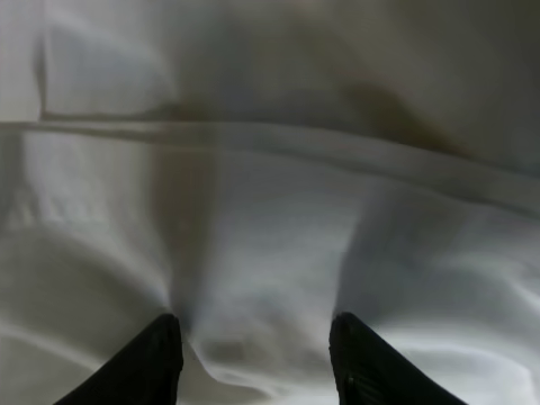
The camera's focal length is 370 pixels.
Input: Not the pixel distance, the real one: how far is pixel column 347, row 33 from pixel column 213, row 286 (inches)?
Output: 2.7 in
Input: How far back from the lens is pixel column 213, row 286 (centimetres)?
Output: Approximately 9.6 cm.
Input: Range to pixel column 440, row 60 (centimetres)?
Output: I'd estimate 7.7 cm.
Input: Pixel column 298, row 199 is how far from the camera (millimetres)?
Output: About 87 mm from the camera.
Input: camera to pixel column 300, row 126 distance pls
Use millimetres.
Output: Its depth is about 84 mm.
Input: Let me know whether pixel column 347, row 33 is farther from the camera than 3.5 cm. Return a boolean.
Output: true
